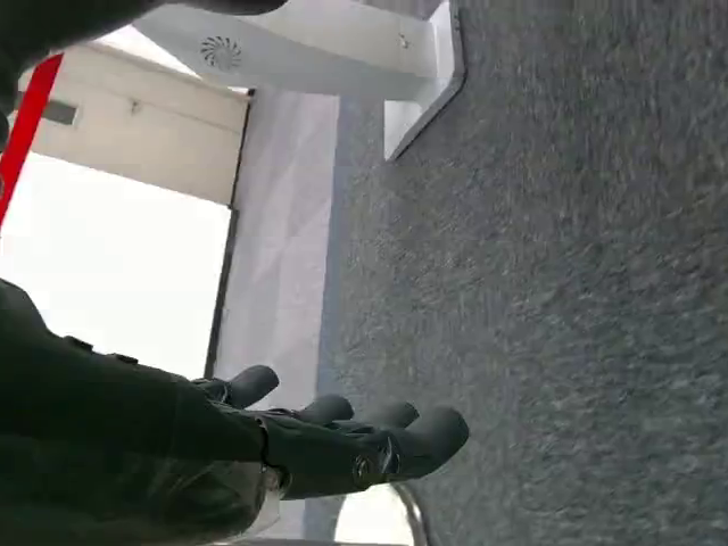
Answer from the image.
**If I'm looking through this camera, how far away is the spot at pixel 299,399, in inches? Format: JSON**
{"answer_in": 66.4}

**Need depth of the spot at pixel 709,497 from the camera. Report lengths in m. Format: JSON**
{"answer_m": 0.497}

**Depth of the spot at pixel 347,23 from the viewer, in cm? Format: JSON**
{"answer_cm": 109.5}

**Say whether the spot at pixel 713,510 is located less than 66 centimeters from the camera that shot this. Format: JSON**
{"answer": true}

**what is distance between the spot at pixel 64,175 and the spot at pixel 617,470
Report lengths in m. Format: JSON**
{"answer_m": 3.624}

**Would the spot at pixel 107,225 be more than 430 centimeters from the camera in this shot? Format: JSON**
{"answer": false}

